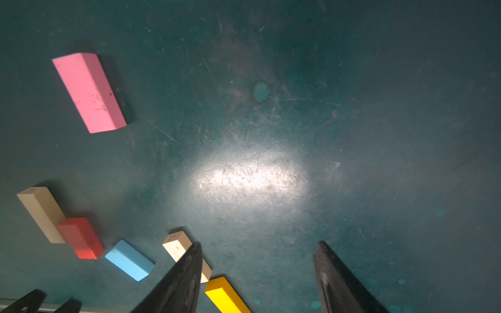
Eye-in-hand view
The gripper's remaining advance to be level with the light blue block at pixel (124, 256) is 92 millimeters.
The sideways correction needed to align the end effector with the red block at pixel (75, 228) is 229 millimeters to the left.
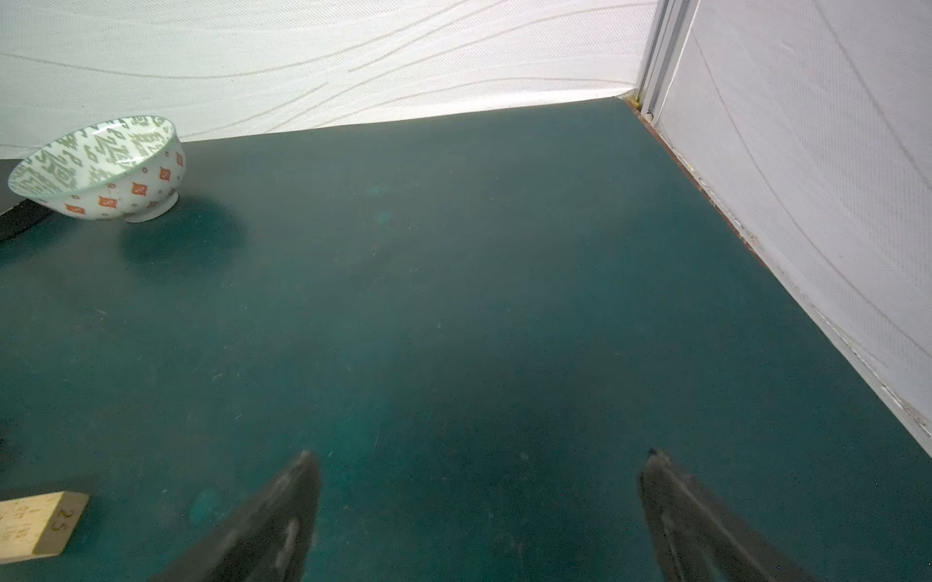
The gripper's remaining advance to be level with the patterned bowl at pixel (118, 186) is 223 millimeters.
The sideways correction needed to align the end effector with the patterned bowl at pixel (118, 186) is 307 millimeters to the left.
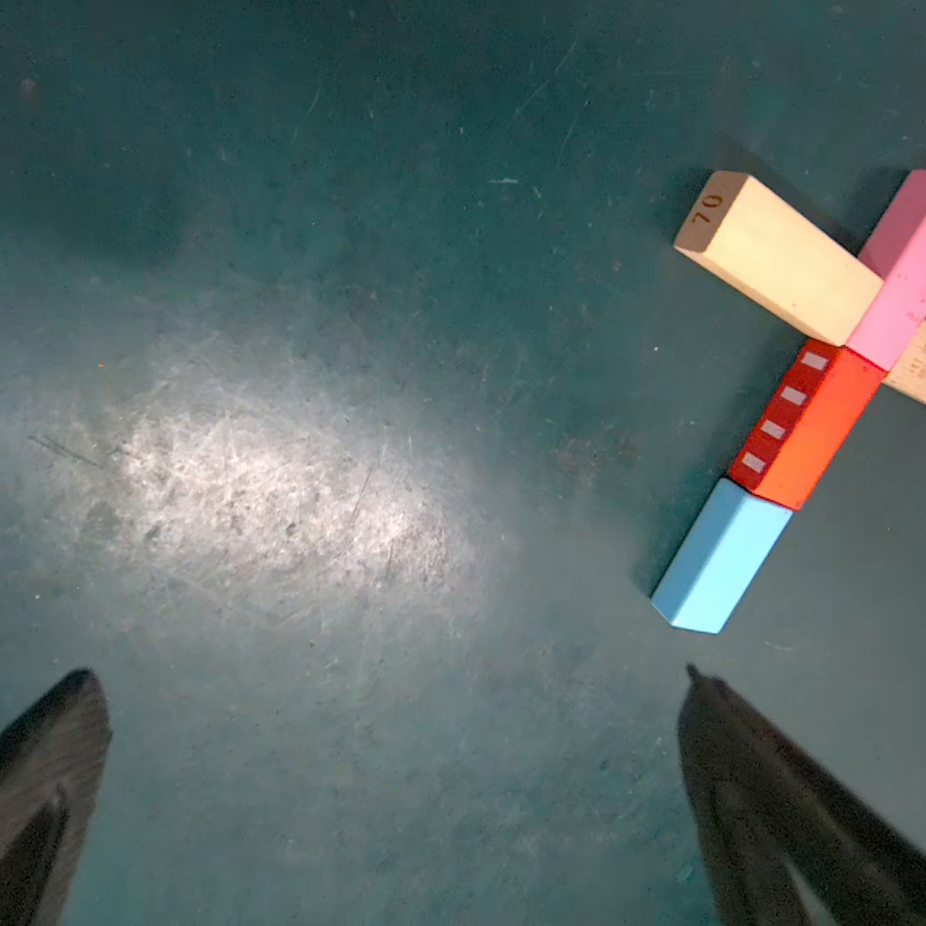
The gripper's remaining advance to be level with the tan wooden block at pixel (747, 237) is 113 millimeters.
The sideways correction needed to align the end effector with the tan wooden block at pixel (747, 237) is 105 millimeters to the right.
